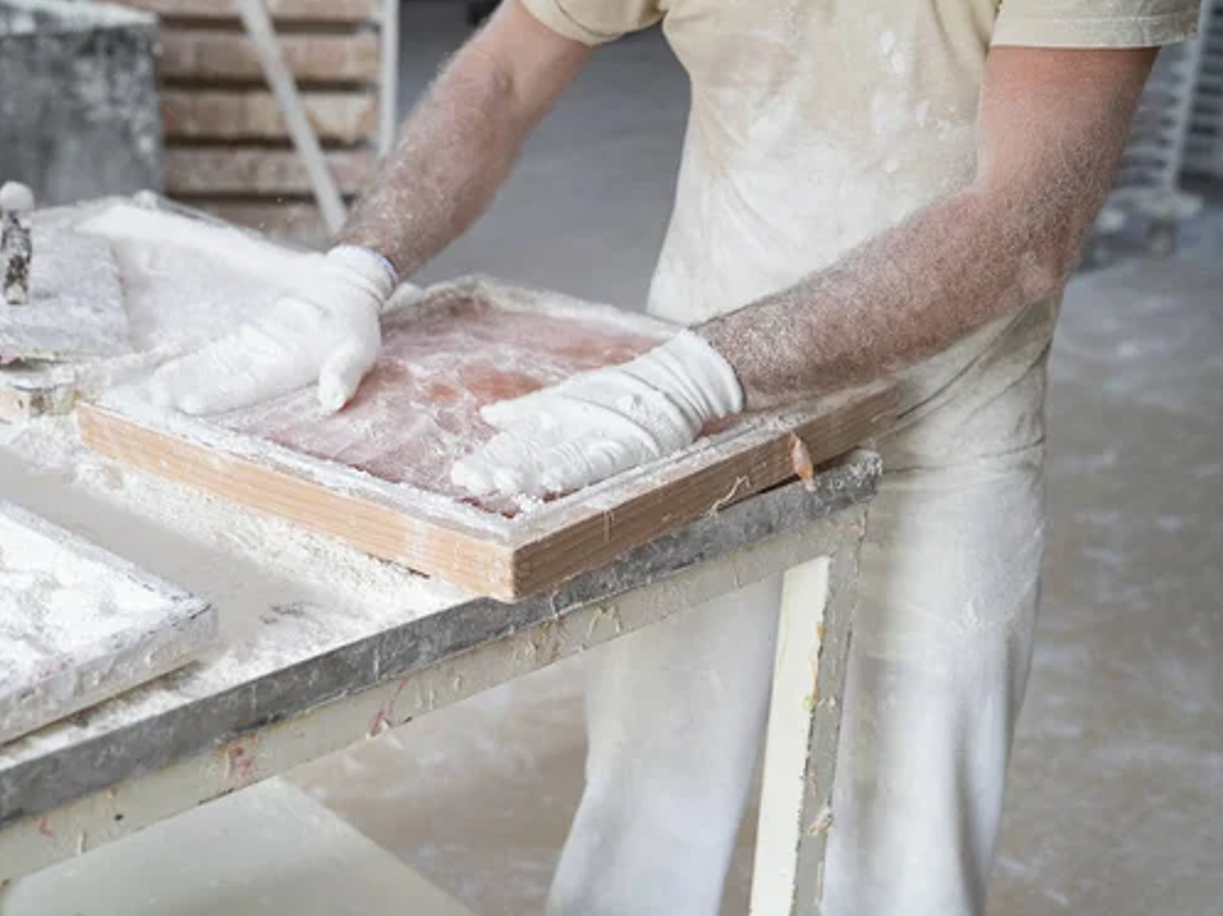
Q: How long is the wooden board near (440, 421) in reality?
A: 0.5 m
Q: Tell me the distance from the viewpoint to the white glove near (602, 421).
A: 1.6 m
